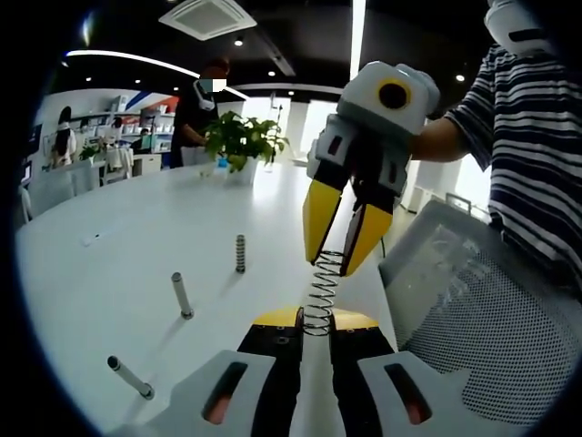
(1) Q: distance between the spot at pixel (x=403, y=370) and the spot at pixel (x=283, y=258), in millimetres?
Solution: roughly 293 mm
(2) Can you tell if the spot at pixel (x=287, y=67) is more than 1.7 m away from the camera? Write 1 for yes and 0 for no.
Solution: 1
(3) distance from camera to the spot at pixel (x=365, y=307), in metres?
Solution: roughly 0.24 m
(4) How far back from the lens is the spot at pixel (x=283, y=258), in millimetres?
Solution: roughly 330 mm
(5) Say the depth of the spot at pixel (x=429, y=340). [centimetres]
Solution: roughly 18 cm
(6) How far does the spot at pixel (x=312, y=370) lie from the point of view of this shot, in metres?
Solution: roughly 0.15 m
